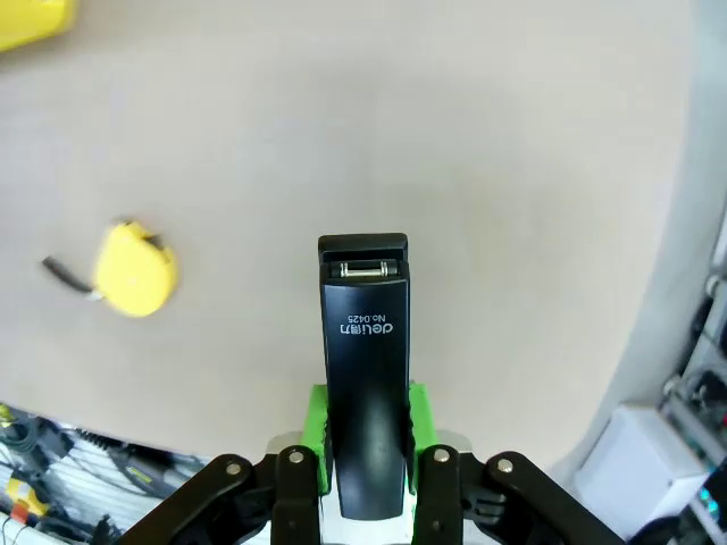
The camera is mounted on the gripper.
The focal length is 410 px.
Question: How wide should I open the fingers to get around the stapler?
Options: 0.012m | 0.048m | 0.024m | 0.096m
Answer: 0.024m

Question: Tell me which of the tape measure and the stapler is more distant from the lens.
Options: the stapler | the tape measure
Answer: the tape measure

